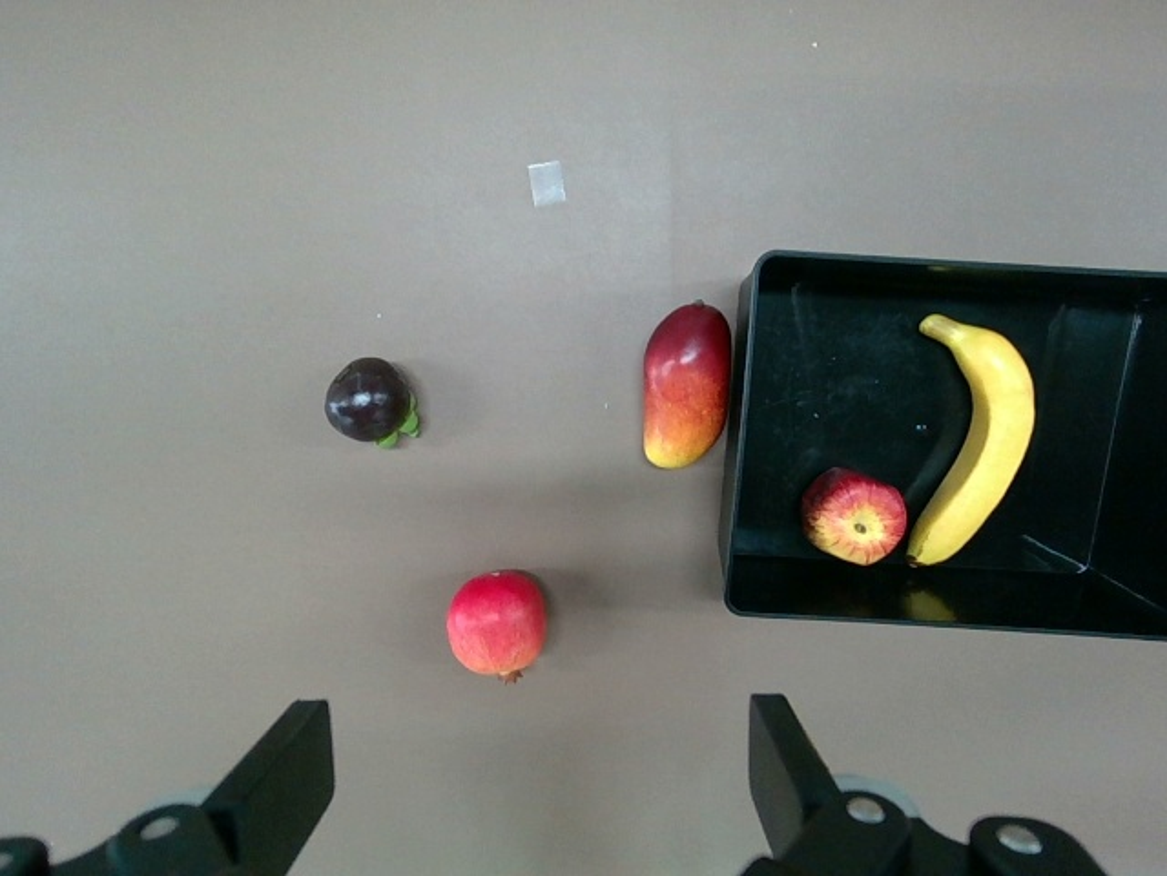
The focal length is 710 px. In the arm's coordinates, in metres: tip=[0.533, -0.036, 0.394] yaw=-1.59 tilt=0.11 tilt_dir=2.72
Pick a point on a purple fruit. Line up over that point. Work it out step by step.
Purple fruit: pixel (372, 400)
Going straight down, the gripper lands at: (598, 428)
Gap right in the image ≈ -0.160 m
Gap up in the image ≈ 0.031 m
Image right, in the arm's axes = (cos(yaw), sin(yaw)) = (cos(-1.59), sin(-1.59)) = (-0.019, -1.000)
Image up, in the arm's axes = (-sin(yaw), cos(yaw)) = (1.000, -0.019)
Move = gap right × image right + gap up × image up = -0.160 × (-0.019, -1.000) + 0.031 × (1.000, -0.019) = (0.034, 0.159) m
Target = tip + move = (0.533, -0.036) + (0.034, 0.159) = (0.567, 0.123) m
Length of the move = √(0.034² + 0.159²) = 0.163 m
Lined up before moving (within 0.02 m)? 0.163 ≥ 0.02, so no
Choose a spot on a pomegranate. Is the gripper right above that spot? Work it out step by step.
Pomegranate: pixel (498, 621)
Going straight down, the gripper lands at: (598, 428)
Gap right in the image ≈ -0.073 m
Gap up in the image ≈ -0.133 m
Image right, in the arm's axes = (cos(yaw), sin(yaw)) = (cos(-1.59), sin(-1.59)) = (-0.019, -1.000)
Image up, in the arm's axes = (-sin(yaw), cos(yaw)) = (1.000, -0.019)
Move = gap right × image right + gap up × image up = -0.073 × (-0.019, -1.000) + (-0.133) × (1.000, -0.019) = (-0.132, 0.076) m
Target = tip + move = (0.533, -0.036) + (-0.132, 0.076) = (0.401, 0.040) m
Length of the move = √((-0.132)² + 0.076²) = 0.152 m
Lined up (within 0.02 m)? 0.152 ≥ 0.02, so no
